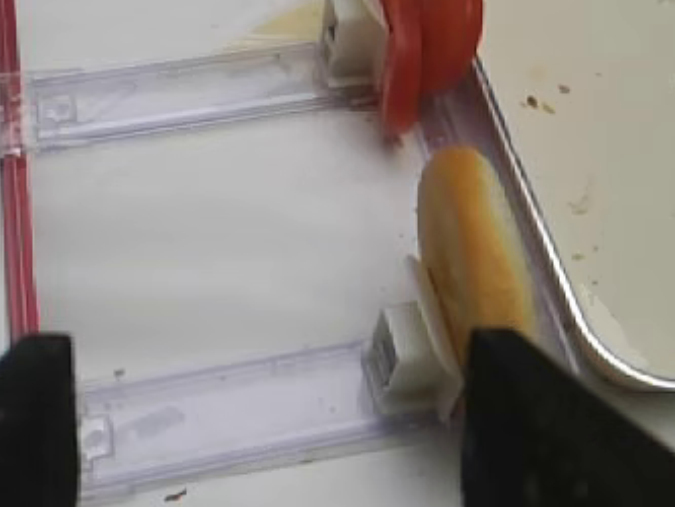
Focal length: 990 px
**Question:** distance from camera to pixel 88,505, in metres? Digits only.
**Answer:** 0.320

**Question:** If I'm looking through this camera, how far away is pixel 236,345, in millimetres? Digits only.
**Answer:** 348

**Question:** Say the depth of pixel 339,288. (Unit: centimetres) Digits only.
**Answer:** 36.2

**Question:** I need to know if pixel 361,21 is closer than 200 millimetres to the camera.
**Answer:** No.

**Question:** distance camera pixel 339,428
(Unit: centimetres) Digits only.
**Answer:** 33.7

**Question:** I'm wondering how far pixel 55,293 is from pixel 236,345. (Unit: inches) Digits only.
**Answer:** 2.7

